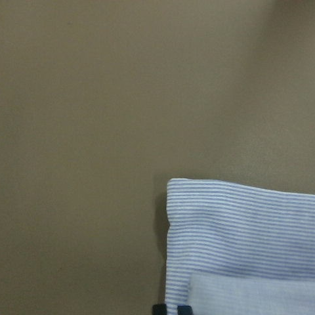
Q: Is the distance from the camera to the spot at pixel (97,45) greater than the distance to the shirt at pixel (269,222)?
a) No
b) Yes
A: b
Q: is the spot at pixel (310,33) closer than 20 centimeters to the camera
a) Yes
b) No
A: b
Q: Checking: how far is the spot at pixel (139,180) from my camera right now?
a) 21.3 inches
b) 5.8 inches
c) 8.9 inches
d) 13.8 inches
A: c
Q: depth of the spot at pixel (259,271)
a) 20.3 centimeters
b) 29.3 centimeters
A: a
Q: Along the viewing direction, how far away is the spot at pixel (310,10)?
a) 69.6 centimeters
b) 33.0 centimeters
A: b
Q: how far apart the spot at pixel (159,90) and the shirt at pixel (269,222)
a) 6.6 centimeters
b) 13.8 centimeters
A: b
